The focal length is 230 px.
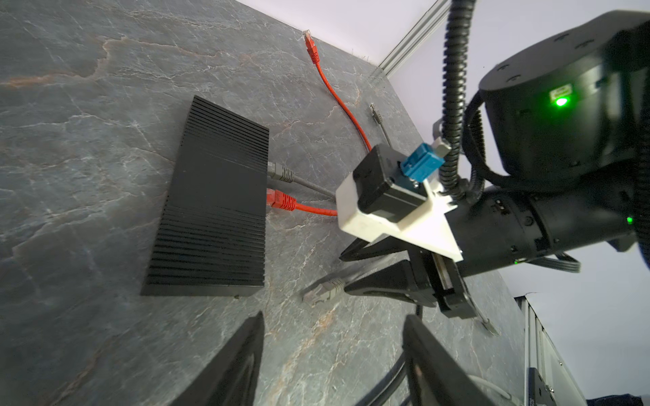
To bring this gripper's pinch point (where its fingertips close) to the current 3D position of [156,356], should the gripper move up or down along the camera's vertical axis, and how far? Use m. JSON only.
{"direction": "down", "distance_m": 0.031}

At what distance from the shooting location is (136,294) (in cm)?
13.3

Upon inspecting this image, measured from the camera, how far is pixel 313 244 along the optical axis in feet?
0.766

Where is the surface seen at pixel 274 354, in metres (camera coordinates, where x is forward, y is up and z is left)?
(0.167, -0.106, 0.040)

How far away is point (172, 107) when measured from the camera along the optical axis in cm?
19.8

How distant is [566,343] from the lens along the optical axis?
1.885 feet

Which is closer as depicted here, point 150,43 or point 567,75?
point 567,75

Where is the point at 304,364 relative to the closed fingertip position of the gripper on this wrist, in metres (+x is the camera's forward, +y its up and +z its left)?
(0.083, -0.069, 0.018)

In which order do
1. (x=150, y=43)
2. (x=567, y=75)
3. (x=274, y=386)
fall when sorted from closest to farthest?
1. (x=567, y=75)
2. (x=274, y=386)
3. (x=150, y=43)

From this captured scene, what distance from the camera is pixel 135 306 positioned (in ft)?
0.431

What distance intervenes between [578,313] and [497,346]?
0.349 m

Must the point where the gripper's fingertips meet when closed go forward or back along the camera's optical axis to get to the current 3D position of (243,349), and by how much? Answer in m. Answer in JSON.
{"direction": "back", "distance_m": 0.024}

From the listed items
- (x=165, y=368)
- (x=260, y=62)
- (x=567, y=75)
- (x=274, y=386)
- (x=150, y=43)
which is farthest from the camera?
(x=260, y=62)

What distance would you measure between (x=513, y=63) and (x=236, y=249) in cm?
20.5

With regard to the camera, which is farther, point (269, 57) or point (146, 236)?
point (269, 57)

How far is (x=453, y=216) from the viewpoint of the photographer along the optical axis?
0.583ft

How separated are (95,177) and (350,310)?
22.2cm

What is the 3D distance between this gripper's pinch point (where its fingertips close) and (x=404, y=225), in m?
0.068

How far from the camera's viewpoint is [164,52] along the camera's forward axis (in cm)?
21.7

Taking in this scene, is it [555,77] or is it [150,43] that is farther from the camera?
[150,43]

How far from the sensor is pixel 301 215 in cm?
23.9

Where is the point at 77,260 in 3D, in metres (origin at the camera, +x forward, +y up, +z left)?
(0.125, -0.031, 0.137)

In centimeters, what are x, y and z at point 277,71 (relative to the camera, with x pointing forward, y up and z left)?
(32.0, 16.9, 7.3)

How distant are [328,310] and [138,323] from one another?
0.139 m

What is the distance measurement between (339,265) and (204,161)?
0.157 metres

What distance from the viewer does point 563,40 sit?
0.122 m

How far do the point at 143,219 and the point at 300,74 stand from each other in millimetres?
294
